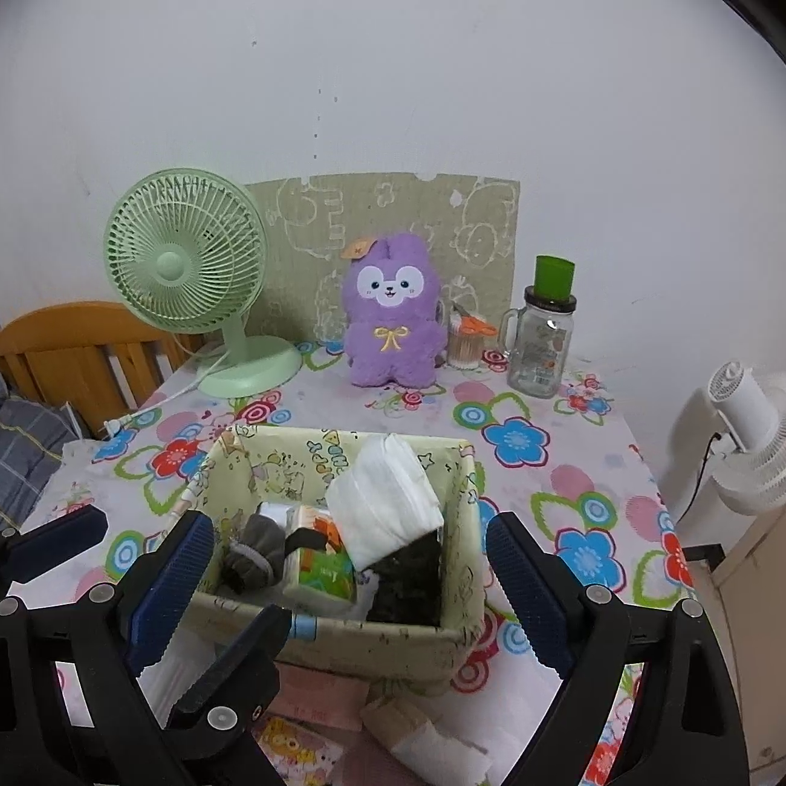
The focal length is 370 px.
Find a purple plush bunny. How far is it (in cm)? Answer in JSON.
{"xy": [392, 315], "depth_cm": 47.3}
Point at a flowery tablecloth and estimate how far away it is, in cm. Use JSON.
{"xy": [534, 478], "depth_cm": 35.4}
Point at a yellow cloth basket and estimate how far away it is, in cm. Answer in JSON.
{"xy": [464, 502], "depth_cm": 22.8}
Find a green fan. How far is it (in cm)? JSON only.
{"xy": [183, 272], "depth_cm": 36.9}
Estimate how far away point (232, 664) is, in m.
0.078
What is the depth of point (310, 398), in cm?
50.3
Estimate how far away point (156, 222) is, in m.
0.339
